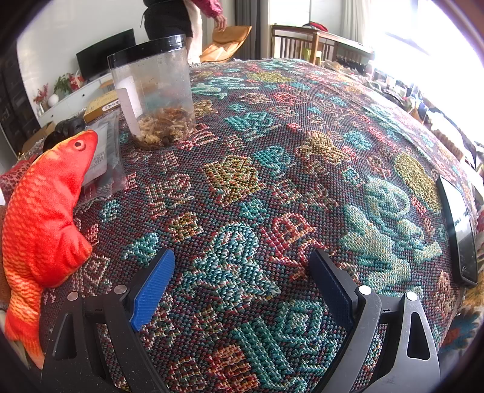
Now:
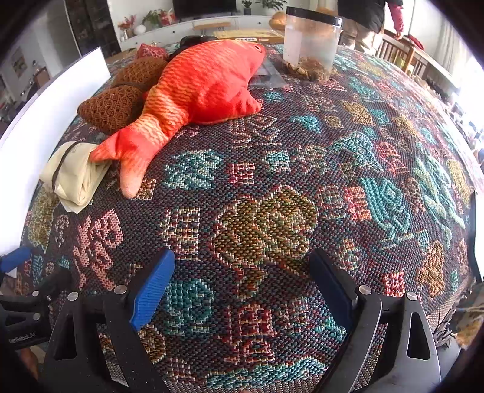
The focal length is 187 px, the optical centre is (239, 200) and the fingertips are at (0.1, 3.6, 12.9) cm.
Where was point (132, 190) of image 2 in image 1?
out of view
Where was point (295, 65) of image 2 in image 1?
[140, 134]
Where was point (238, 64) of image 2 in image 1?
[49, 199]
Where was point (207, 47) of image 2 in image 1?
[21, 188]
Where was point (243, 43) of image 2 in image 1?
[61, 148]
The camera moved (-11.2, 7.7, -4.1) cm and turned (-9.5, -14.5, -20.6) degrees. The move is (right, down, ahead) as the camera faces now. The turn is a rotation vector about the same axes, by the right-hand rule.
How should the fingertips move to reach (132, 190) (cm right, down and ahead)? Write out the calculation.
In image 1: out of view, so can't triangulate
Depth by eye ≈ 13.6 cm
Right of the camera ≈ -8.8 cm
Down from the camera ≈ -0.8 cm
From the fingertips = (right, down, depth) - fingertips = (-8.8, -0.8, 13.6) - (0.1, 3.6, 12.9) = (-8.9, -4.4, 0.7) cm
Would closing now pinch that exact spot? no
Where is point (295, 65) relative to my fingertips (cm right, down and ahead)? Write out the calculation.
In image 1: (140, 134)
Lens distortion: too large to triangulate
Depth by eye ≈ 21.9 cm
Right of the camera ≈ 8.4 cm
Down from the camera ≈ -20.4 cm
From the fingertips = (right, down, depth) - fingertips = (8.4, -20.4, 21.9) - (0.1, 3.6, 12.9) = (8.3, -24.0, 9.0) cm
Would closing now pinch that exact spot? no
